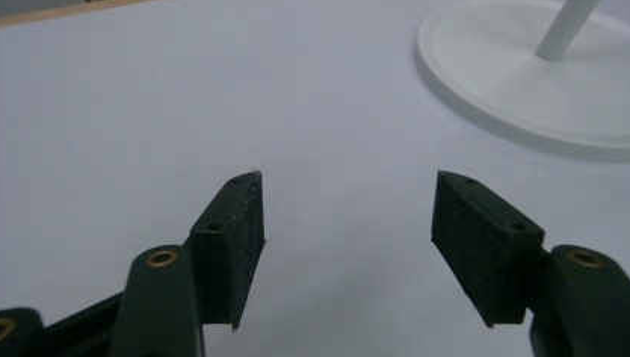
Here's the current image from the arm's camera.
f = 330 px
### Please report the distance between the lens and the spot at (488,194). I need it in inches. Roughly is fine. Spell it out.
three inches

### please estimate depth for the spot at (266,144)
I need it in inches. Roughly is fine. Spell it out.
eight inches

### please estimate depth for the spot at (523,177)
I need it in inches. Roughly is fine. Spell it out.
eight inches

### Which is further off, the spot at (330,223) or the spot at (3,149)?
the spot at (3,149)

